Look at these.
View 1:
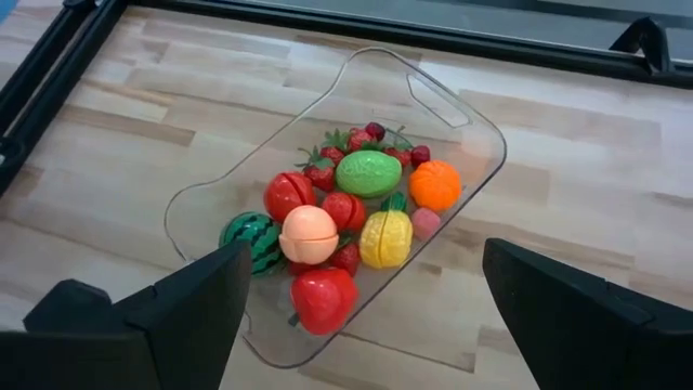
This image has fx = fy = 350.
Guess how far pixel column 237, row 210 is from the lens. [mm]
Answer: Pixel column 237, row 210 sits about 394 mm away.
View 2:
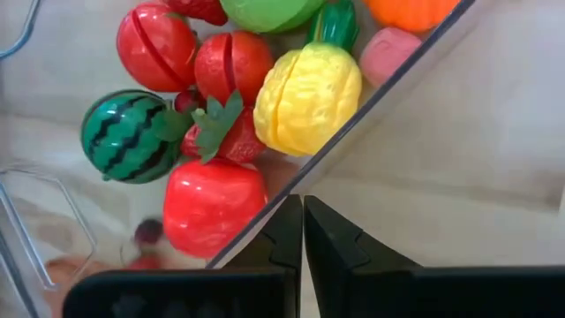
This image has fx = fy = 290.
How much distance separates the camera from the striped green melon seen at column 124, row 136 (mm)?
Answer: That's 172 mm.
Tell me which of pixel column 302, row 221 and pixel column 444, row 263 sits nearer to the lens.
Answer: Pixel column 302, row 221 is the nearer one.
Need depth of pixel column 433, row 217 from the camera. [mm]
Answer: The camera is 147 mm from pixel column 433, row 217.
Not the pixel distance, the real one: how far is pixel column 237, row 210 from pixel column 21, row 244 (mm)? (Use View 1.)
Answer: 254 mm
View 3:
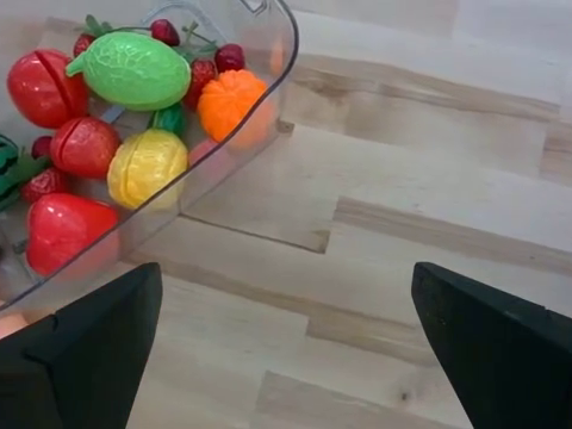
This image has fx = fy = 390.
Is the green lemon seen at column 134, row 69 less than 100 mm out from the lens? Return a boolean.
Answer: False
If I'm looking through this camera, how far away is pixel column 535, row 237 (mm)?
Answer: Approximately 273 mm.
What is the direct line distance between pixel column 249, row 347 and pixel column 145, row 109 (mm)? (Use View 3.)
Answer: About 177 mm.
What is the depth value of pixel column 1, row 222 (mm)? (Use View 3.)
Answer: The camera is 288 mm from pixel column 1, row 222.
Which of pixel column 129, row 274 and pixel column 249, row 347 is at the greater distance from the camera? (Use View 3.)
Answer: Looks like pixel column 249, row 347.
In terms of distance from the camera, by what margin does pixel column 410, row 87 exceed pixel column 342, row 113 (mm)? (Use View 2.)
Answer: 21 mm farther.
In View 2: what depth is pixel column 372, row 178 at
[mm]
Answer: Looks like 160 mm.
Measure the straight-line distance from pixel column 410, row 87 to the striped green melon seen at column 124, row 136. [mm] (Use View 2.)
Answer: Around 164 mm.
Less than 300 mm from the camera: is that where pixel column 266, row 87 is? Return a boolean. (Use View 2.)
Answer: True
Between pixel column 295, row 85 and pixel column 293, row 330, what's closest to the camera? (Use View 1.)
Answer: The nearer one is pixel column 293, row 330.
